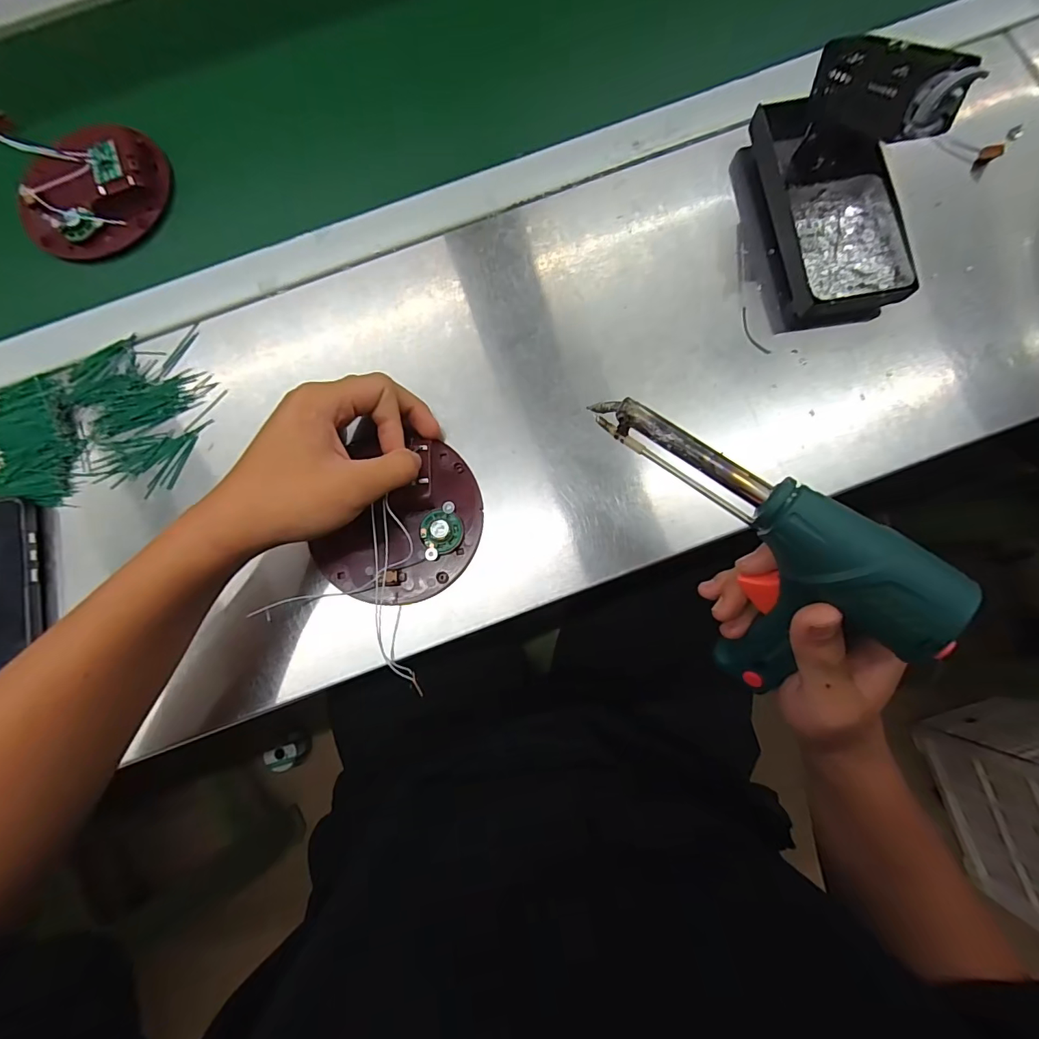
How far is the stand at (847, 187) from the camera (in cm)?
30.5
